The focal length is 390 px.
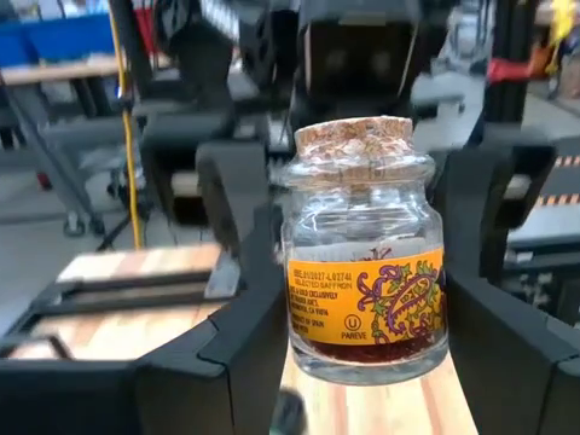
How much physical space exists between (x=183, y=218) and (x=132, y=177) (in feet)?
3.127

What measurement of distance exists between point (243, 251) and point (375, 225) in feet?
0.247

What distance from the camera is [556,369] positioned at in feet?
0.175

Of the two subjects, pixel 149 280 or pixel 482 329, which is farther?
pixel 149 280

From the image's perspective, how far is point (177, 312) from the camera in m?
0.636

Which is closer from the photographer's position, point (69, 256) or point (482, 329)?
point (482, 329)

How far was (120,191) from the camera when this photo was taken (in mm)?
3132

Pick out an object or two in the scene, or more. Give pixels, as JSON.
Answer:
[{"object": "clear glass spice jar", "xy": [365, 284]}]

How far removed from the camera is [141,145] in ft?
0.571

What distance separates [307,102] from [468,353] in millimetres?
136

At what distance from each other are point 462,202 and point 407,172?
80 mm

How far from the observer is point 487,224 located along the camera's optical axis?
0.533 ft

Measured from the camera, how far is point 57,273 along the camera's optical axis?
232.5cm

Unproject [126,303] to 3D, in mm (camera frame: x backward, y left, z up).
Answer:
(-661, 263, -140)

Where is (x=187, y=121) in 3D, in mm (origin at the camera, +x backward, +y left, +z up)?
(-180, 45, 43)

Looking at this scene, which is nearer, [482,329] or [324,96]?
[482,329]

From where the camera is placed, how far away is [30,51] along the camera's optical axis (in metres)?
2.231

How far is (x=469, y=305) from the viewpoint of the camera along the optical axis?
8.1 centimetres
